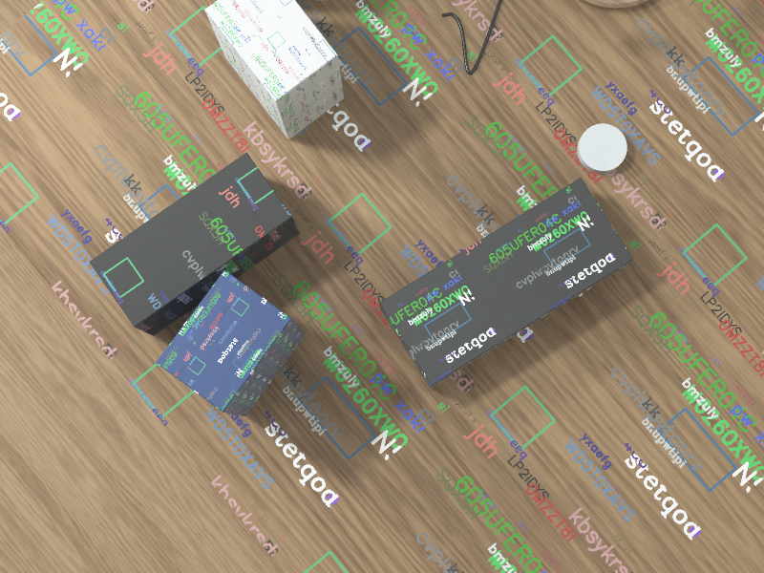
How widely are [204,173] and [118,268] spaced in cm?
15.1

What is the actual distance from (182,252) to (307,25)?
0.690 ft

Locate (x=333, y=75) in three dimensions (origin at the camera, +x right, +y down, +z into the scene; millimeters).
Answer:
(-40, -174, 1226)

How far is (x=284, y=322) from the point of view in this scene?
3.703ft

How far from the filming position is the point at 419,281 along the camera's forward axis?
125.3 centimetres

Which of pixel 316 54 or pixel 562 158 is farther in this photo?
pixel 562 158

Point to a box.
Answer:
(505, 282)

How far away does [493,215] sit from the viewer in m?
1.31

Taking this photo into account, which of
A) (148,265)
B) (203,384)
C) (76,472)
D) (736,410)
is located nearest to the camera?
(203,384)

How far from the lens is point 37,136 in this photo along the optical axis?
1.32 m

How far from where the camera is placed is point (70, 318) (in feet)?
6.36

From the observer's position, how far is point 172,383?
1.30 meters

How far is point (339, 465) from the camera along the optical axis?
1290mm

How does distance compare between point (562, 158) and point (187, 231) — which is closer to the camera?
point (187, 231)

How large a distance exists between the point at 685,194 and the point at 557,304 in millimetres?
167

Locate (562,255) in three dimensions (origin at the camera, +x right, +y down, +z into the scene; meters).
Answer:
(0.153, -0.026, 1.254)

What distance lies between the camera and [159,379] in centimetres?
129.9

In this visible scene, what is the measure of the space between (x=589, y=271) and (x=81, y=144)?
0.46 meters
